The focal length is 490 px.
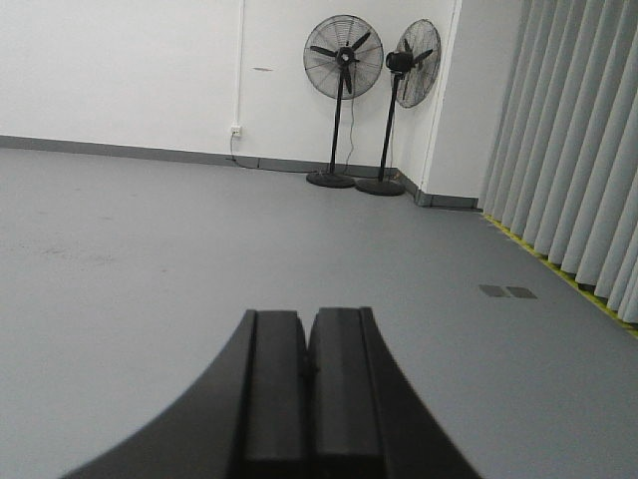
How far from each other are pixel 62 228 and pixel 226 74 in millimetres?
1877

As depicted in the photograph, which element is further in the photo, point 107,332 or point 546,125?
point 546,125

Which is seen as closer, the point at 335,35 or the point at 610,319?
the point at 610,319

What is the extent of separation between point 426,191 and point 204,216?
5.166ft

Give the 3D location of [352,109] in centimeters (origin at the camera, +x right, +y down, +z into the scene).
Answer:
(35.3, -87.2, 398.7)

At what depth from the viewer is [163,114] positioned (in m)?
3.96

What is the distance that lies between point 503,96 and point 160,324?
263.5cm

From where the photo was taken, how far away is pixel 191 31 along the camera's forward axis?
3.77 metres

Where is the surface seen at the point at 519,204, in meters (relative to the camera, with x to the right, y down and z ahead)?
(1.258, -0.080, 2.965)

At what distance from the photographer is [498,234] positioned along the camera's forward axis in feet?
10.25

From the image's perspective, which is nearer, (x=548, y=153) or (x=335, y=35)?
(x=548, y=153)

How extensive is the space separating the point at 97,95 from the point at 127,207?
143.2 centimetres

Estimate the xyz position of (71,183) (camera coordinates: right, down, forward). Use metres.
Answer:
(-1.568, -0.227, 3.292)

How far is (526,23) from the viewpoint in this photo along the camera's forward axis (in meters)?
3.07

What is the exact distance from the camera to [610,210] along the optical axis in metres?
2.27

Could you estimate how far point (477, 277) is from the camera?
8.036 feet

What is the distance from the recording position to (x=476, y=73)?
3.25 meters

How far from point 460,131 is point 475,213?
58.2 centimetres

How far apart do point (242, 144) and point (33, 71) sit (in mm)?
1665

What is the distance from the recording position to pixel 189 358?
5.313ft

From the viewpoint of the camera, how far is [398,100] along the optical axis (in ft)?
12.49

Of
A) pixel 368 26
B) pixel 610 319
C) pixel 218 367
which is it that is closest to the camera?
pixel 218 367

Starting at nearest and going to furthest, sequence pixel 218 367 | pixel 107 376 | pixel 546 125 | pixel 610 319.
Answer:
pixel 218 367 → pixel 107 376 → pixel 610 319 → pixel 546 125
